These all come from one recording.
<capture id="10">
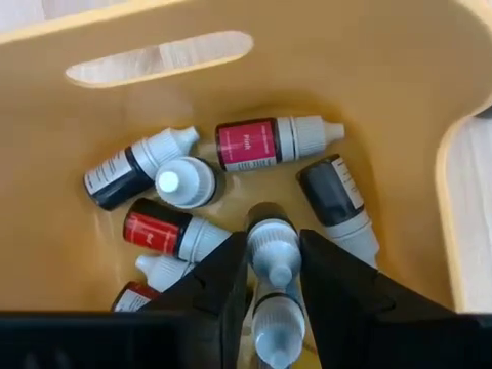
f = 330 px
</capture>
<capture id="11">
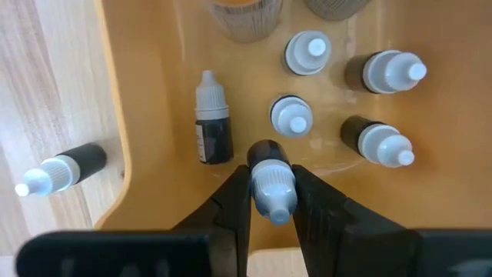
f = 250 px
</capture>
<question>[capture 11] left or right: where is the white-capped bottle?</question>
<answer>Right</answer>
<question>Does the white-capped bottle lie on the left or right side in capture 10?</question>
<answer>Left</answer>
